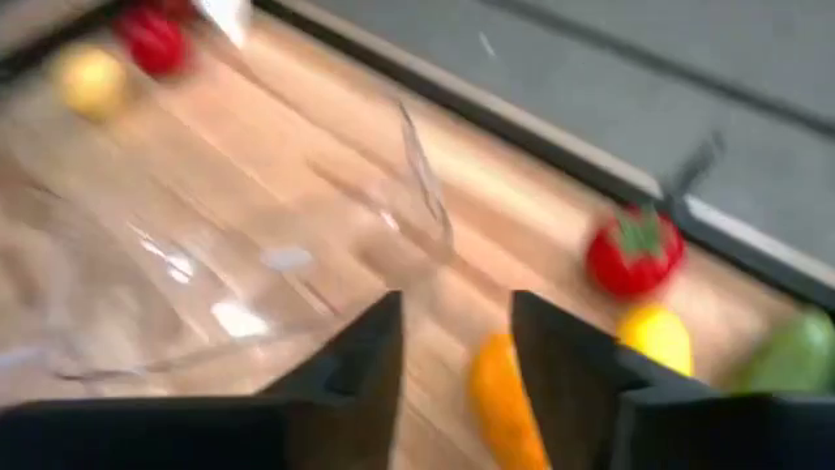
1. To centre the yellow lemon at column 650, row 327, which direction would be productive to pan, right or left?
right
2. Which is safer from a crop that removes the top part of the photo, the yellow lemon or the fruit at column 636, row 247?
the yellow lemon
